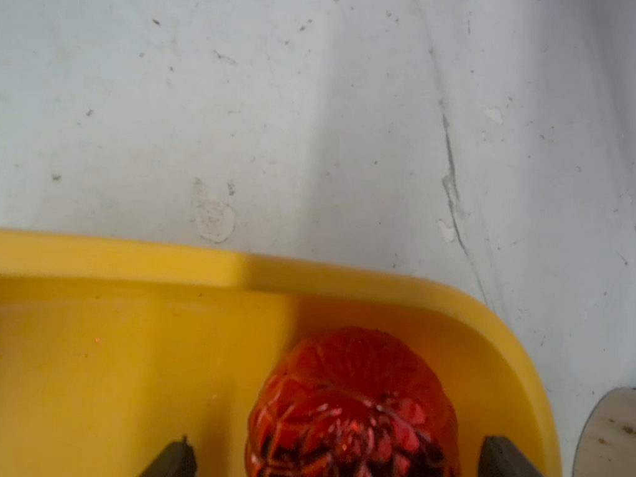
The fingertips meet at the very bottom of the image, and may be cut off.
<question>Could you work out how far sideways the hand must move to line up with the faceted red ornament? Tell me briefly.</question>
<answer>For the faceted red ornament: 0.4 cm right.</answer>
